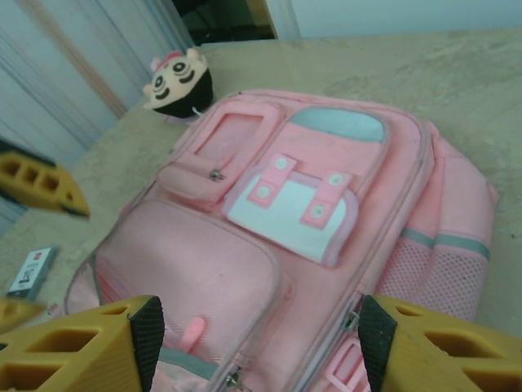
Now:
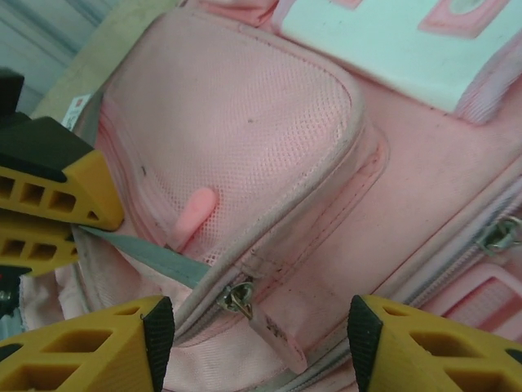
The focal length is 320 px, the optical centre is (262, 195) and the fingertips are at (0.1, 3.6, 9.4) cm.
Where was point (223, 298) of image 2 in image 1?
[226, 382]
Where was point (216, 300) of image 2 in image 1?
[222, 384]
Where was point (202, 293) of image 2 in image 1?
[215, 381]
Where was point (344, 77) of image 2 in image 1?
[268, 250]
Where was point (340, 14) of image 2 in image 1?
[260, 211]
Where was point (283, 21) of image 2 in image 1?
[229, 213]
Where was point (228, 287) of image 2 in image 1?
[229, 375]
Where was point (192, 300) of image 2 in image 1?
[209, 386]
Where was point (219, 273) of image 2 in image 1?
[224, 368]
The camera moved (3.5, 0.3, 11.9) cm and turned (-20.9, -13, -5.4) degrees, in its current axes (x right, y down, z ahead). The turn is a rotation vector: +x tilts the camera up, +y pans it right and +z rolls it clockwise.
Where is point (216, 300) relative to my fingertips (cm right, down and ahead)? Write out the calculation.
Same point in image 1: (222, 384)
Lens distortion: small
Without the rotation = (222, 384) rotated by (20.9, 13, 5.4) degrees = (286, 248)
Disparity in x = 286 - 216 = 70 px
Pixels from centre = 286 - 262 = 24 px
Depth = (focal length * move right - pixels from centre * move ahead) / disparity = (320 * 3.5 - 24 * 11.9) / 70 = (1120 - 285.6) / 70 = 834.4 / 70 = 11.9 cm
Right of the camera = (x - centre x) * depth / focal length = (216 - 262) * 11.9 / 320 = -1.7 cm
Down from the camera = (y - centre y) * depth / focal length = (300 - 195) * 11.9 / 320 = 3.9 cm
From the fingertips = (right, down, depth) - fingertips = (-1.7, 3.9, 11.9) - (0.1, 3.6, 9.4) = (-1.8, 0.3, 2.5) cm
Between the fingers? no
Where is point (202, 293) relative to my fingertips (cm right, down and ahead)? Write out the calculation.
Same point in image 1: (215, 381)
Lens distortion: small
Without the rotation = (215, 381) rotated by (20.9, 13, 5.4) degrees = (280, 245)
Disparity in x = 280 - 202 = 78 px
Pixels from centre = 280 - 262 = 18 px
Depth = (focal length * move right - pixels from centre * move ahead) / disparity = (320 * 3.5 - 18 * 11.9) / 78 = (1120 - 214.2) / 78 = 905.8 / 78 = 11.6 cm
Right of the camera = (x - centre x) * depth / focal length = (202 - 262) * 11.6 / 320 = -2.2 cm
Down from the camera = (y - centre y) * depth / focal length = (293 - 195) * 11.6 / 320 = 3.6 cm
From the fingertips = (right, down, depth) - fingertips = (-2.2, 3.6, 11.6) - (0.1, 3.6, 9.4) = (-2.3, 0.0, 2.2) cm
Between the fingers? no
